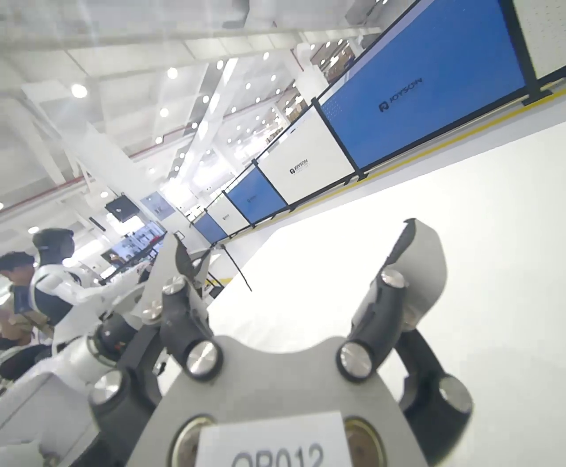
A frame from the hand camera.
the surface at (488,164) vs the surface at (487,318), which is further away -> the surface at (488,164)
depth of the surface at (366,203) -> 1.6 feet
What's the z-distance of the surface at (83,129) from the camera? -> 12.3 feet
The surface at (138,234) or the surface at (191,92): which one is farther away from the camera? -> the surface at (191,92)
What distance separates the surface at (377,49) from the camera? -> 5.6 feet
